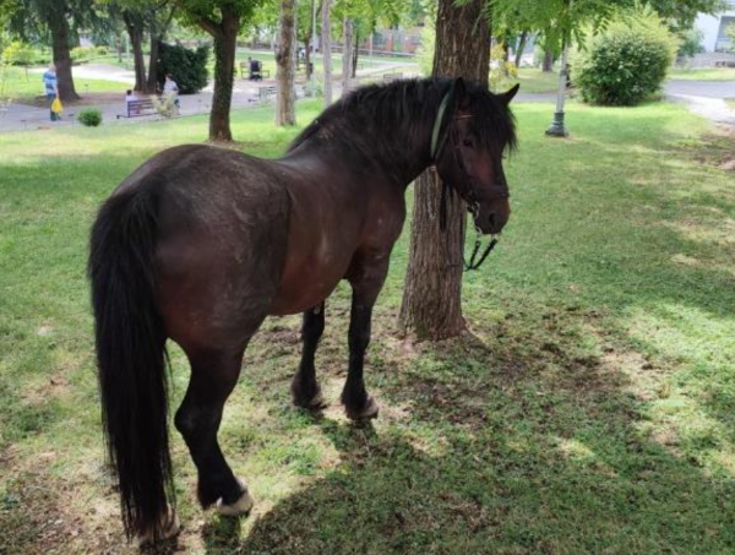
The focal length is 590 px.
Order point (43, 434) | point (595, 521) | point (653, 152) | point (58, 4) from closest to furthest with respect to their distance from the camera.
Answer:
point (595, 521)
point (43, 434)
point (653, 152)
point (58, 4)

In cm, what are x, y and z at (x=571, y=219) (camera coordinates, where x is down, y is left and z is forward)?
(-75, -267, 773)

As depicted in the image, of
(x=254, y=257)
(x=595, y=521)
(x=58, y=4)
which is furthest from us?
(x=58, y=4)

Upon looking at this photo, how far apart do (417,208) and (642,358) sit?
1999 millimetres

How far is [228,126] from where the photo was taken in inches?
520

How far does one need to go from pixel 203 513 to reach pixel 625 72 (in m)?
19.9

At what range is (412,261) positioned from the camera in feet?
14.8

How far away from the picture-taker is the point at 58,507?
2811 mm

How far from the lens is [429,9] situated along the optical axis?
558 centimetres

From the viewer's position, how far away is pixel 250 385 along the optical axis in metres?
3.94

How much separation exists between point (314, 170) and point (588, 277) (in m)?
3.95

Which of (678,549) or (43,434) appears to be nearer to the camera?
(678,549)

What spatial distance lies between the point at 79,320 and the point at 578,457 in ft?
12.7

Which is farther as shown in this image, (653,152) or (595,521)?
(653,152)

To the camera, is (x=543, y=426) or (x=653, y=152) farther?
(x=653, y=152)

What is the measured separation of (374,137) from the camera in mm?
3121

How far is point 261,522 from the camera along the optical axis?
9.00 feet

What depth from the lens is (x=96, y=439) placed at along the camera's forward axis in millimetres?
3336

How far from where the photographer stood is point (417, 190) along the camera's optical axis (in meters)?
4.39

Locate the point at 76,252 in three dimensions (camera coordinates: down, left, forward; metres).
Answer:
(-0.26, 3.07, 6.24)

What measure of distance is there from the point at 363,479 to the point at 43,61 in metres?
46.8

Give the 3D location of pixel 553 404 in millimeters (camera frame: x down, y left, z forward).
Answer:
(815, -1187, 3781)

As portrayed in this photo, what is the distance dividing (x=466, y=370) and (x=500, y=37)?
7.52 feet
